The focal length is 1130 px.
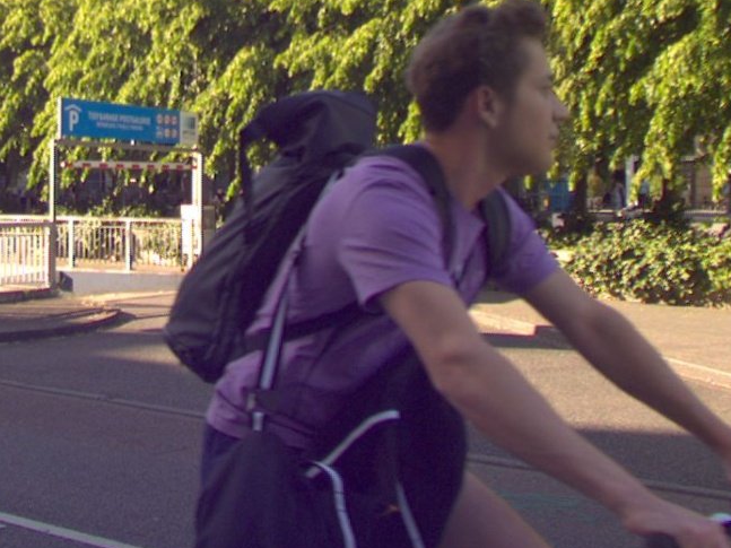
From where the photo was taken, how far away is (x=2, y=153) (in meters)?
25.8

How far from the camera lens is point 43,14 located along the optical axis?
1002 inches

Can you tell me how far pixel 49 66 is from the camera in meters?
25.3

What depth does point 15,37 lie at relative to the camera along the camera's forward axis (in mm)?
25152

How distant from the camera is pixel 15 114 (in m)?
24.9
